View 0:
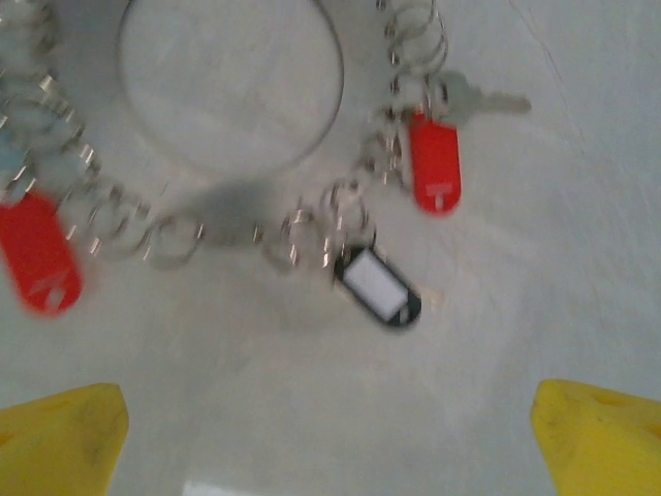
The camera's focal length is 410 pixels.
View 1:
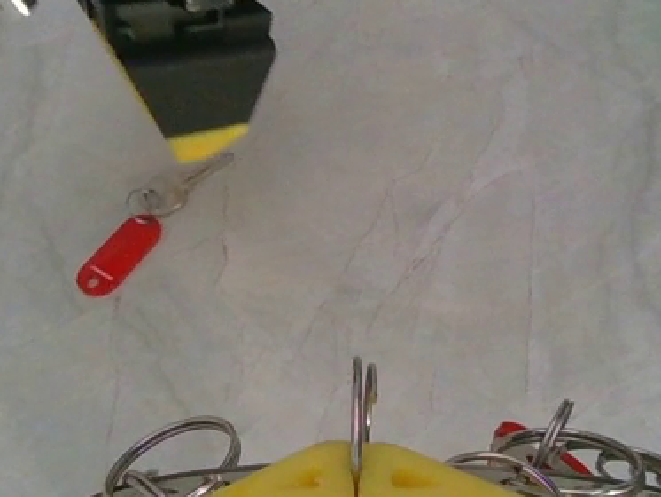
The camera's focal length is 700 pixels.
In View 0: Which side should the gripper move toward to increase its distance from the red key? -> right
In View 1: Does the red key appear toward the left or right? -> left
